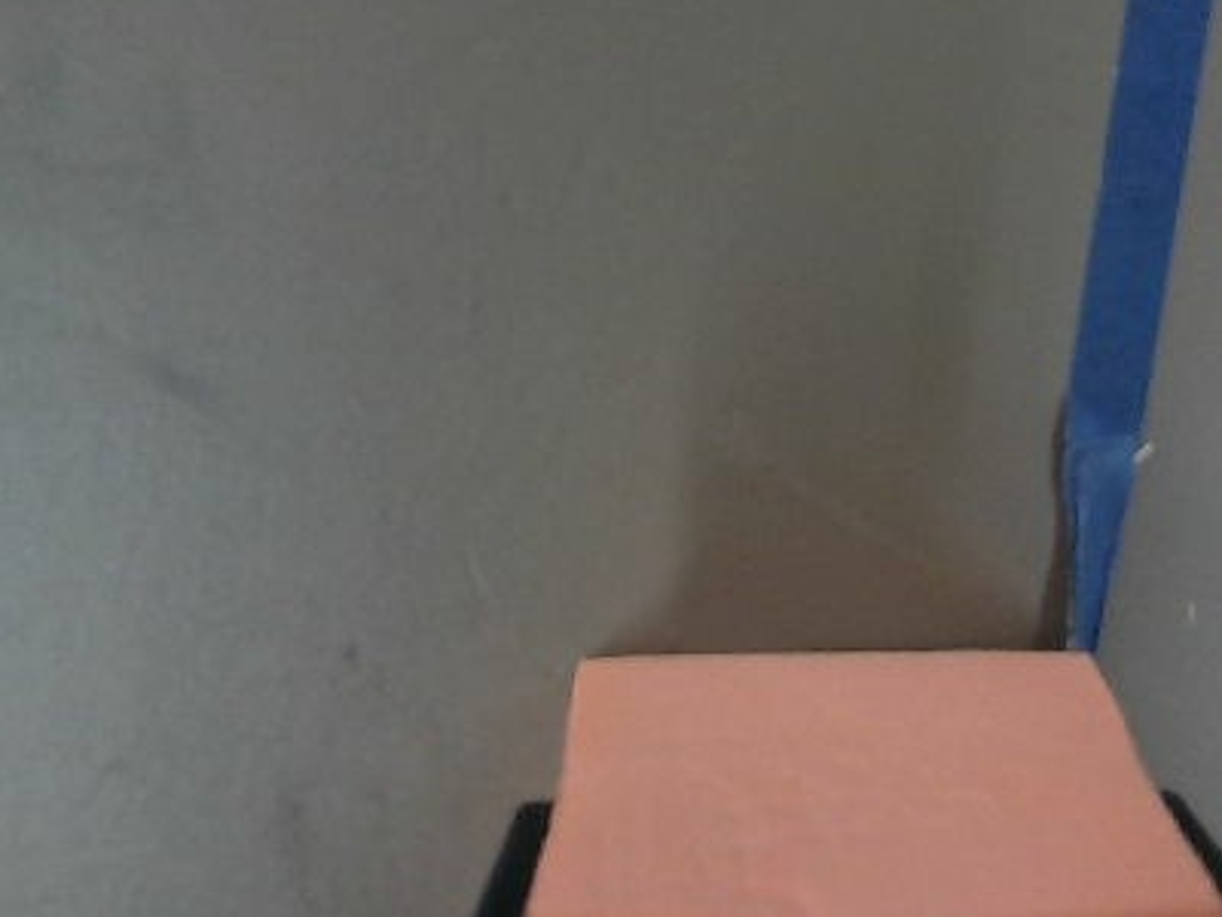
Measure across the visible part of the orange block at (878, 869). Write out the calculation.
Real size ≈ 5.8 cm
Edge pixels: (539, 869), (1202, 869)
Apparent size = 1202 - 539 = 663 px
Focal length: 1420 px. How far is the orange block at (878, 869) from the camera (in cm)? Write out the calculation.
Depth = focal length * real size / apparent size = 1420 * 5.8 / 663 = 12.4 cm
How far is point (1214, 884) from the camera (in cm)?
12.2
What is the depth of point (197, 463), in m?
0.16
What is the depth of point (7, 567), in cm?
16.4
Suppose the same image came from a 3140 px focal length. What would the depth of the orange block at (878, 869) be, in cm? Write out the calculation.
Depth = focal length * real size / apparent size = 3140 * 5.8 / 663 = 27.5 cm
